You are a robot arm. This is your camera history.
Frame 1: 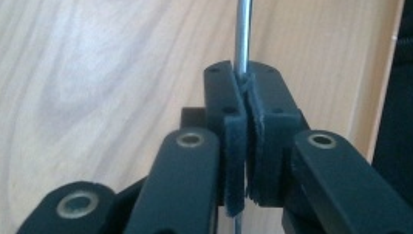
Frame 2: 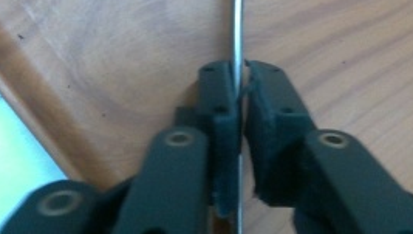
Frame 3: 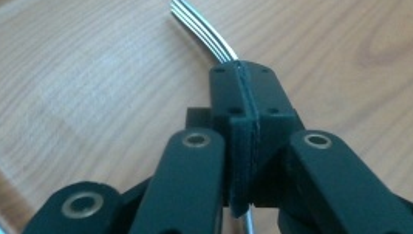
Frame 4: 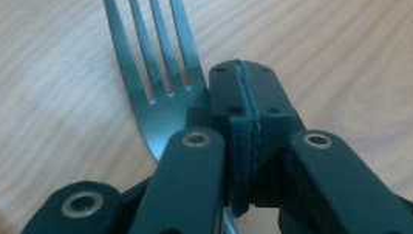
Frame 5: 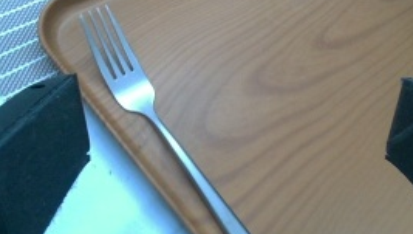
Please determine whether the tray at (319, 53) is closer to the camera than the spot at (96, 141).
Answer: no
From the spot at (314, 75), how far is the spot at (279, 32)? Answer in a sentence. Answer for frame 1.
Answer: The spot at (314, 75) and the spot at (279, 32) sit about 29 mm from each other.
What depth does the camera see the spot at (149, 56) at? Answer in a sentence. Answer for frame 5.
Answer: In camera coordinates, the spot at (149, 56) has a depth of 215 mm.
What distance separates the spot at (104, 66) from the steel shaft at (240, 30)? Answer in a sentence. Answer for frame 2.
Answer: The direct distance between the spot at (104, 66) and the steel shaft at (240, 30) works out to 42 mm.
